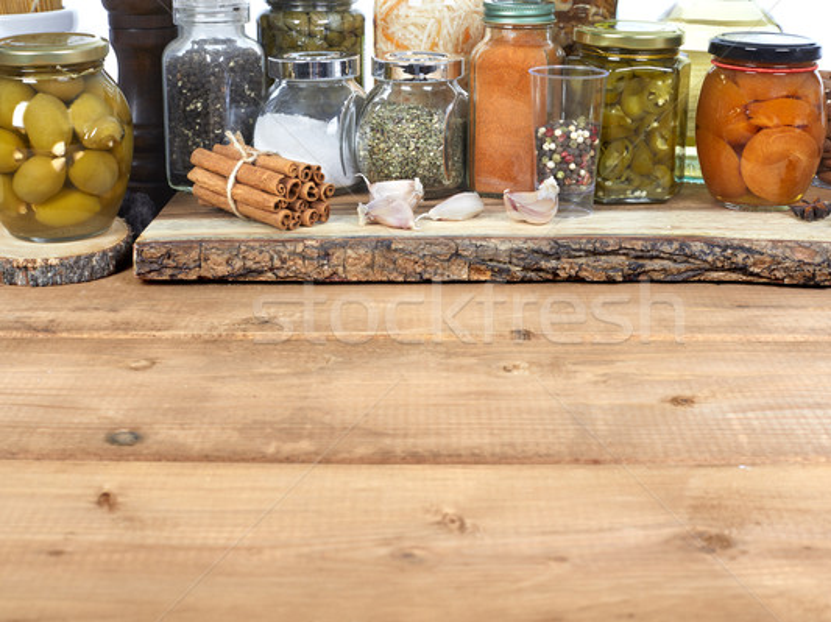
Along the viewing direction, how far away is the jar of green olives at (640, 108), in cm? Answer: 110.1 cm
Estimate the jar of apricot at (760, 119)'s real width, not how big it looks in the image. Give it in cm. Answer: 8.3 cm
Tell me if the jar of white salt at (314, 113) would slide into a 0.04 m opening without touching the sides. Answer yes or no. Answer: no
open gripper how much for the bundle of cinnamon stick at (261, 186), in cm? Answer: 4.3 cm
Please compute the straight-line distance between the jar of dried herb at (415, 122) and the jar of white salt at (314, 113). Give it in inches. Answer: 2.9 in
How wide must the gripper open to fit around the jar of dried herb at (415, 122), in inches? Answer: 2.8 in
